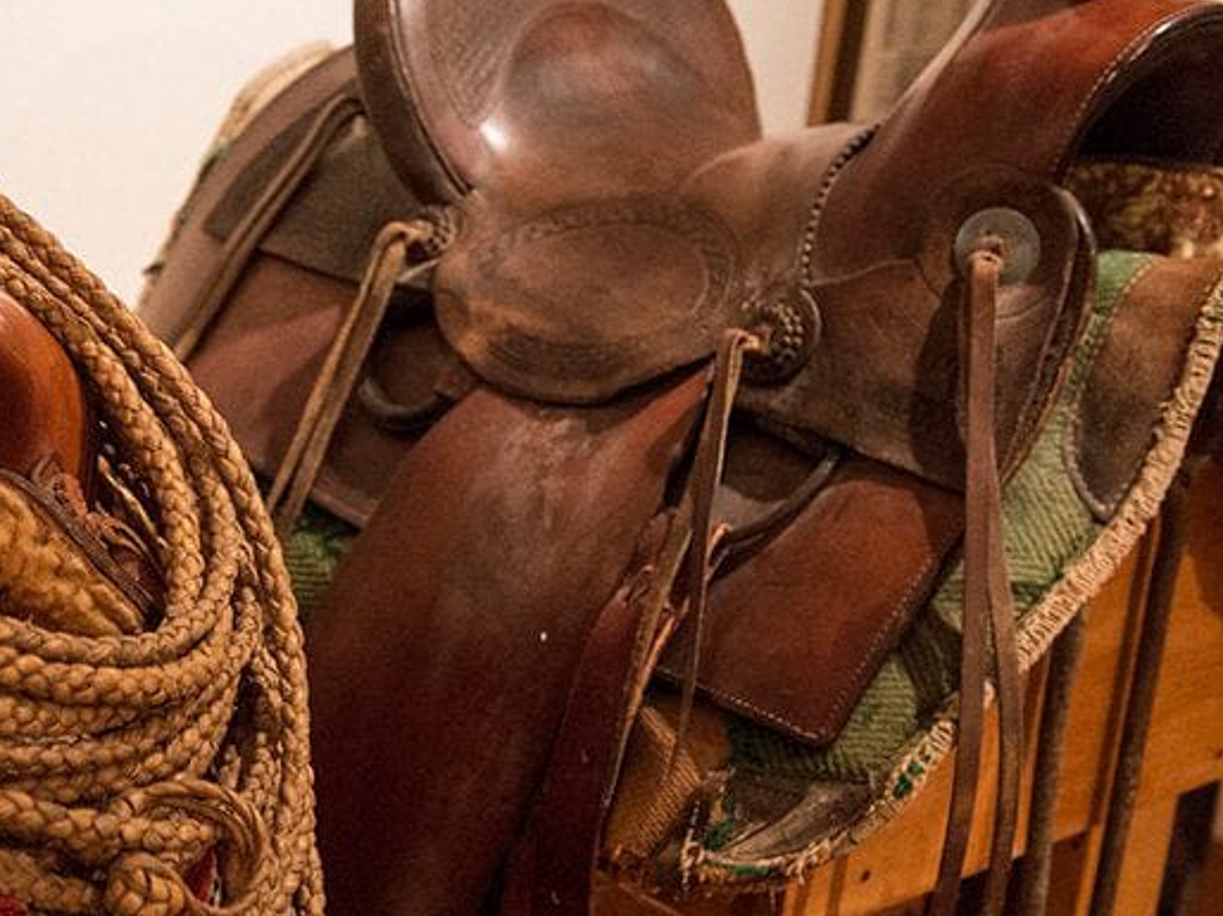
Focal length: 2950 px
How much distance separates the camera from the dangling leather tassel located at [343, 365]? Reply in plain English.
The dangling leather tassel located at [343, 365] is at a depth of 62.7 in.

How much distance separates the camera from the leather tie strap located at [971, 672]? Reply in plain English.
The leather tie strap located at [971, 672] is at a depth of 52.9 in.

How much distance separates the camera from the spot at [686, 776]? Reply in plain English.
The spot at [686, 776] is at a depth of 55.3 in.

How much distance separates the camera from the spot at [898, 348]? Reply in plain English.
The spot at [898, 348] is at a depth of 56.6 in.

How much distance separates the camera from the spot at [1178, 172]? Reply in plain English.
The spot at [1178, 172] is at a depth of 61.1 in.

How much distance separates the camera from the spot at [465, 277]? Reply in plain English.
The spot at [465, 277] is at a depth of 62.6 in.

